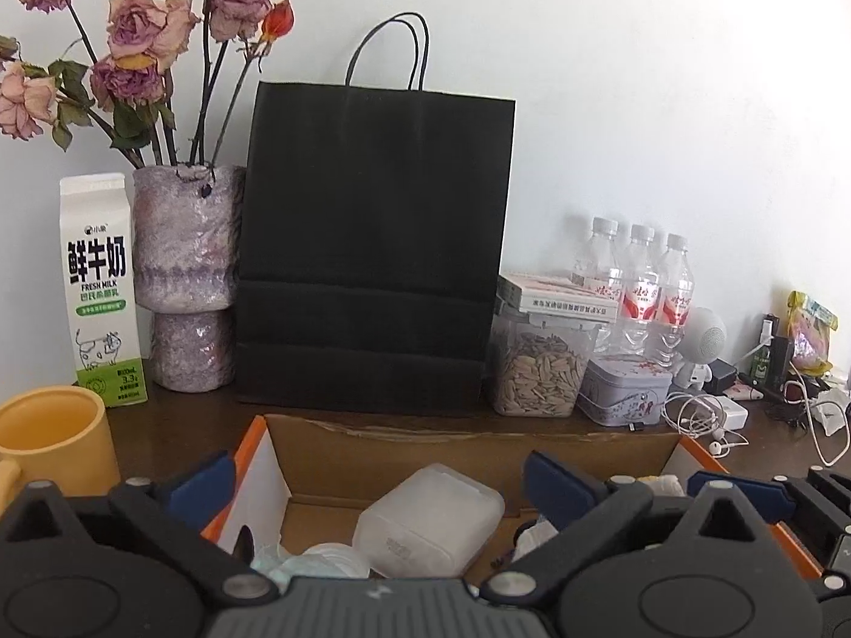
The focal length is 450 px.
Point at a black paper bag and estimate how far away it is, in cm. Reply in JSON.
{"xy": [375, 212], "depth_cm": 41.6}
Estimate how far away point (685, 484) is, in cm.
28.0
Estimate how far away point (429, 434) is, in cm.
29.9
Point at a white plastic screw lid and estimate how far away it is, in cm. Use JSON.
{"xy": [604, 226], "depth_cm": 50.0}
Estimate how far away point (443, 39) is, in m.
0.46
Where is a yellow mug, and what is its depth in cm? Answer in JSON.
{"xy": [54, 431], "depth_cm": 27.0}
